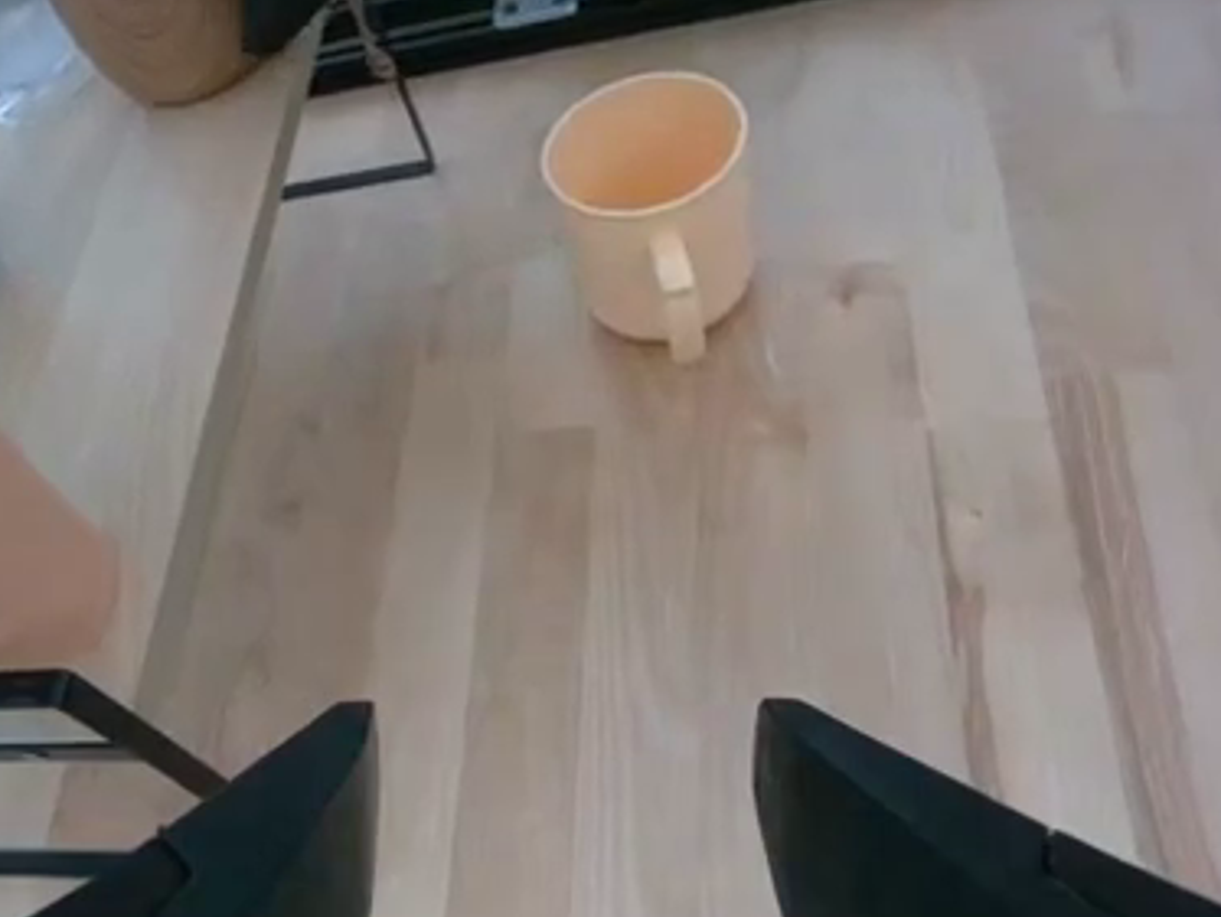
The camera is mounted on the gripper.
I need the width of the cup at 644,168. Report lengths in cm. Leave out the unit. 7.7
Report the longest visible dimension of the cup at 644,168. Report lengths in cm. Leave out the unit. 11.4
